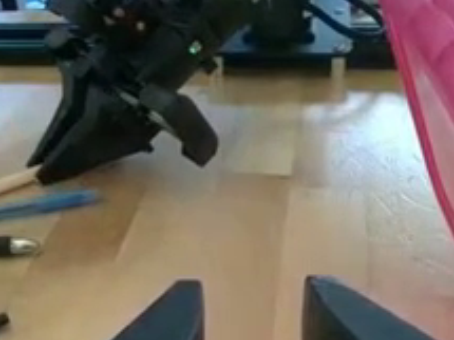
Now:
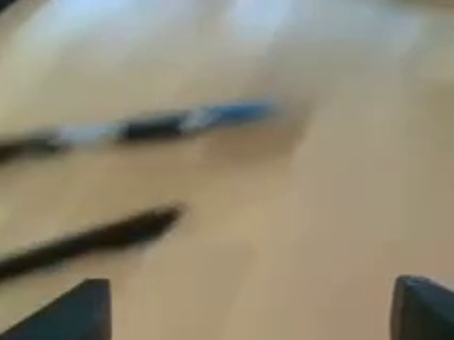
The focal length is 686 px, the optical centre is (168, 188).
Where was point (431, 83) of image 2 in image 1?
[246, 175]
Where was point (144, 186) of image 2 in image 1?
out of view
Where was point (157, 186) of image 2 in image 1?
out of view
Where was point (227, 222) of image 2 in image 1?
[52, 325]
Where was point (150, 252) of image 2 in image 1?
out of view
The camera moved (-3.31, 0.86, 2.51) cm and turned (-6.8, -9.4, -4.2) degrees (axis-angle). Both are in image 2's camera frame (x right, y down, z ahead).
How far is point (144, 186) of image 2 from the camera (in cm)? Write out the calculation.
Same point in image 1: out of view, so can't triangulate
Depth ~ 36.5 cm
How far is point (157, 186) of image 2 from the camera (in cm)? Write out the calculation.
Same point in image 1: out of view, so can't triangulate
Depth ~ 36.4 cm
